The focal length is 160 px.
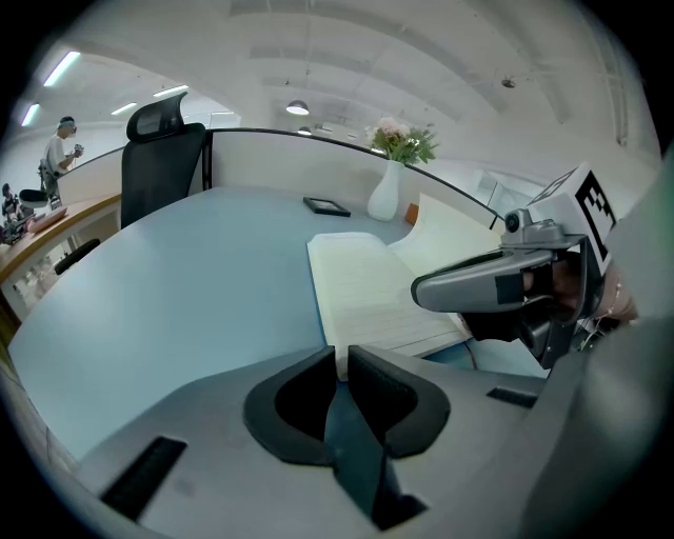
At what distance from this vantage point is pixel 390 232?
0.441 m

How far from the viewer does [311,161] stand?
57.6cm

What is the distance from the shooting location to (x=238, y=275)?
0.159m

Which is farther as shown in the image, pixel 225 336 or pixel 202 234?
pixel 202 234

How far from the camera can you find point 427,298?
4.23 inches

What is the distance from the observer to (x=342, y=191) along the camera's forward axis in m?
0.667

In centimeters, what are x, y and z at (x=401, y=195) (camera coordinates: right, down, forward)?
(29.7, -36.5, 71.3)

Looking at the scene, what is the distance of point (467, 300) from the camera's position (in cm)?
9.0

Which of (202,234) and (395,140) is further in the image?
(395,140)

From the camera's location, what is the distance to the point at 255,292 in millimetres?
147

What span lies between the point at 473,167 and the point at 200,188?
493.9 cm

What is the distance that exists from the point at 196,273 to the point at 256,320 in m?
0.101

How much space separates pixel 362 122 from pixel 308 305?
6.547 meters

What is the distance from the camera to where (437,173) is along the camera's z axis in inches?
151.83

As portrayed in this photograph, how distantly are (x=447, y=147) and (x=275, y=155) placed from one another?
5140 millimetres

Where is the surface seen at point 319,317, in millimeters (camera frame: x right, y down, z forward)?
(-20, 45, 143)

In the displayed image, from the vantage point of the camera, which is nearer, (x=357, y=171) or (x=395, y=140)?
(x=395, y=140)
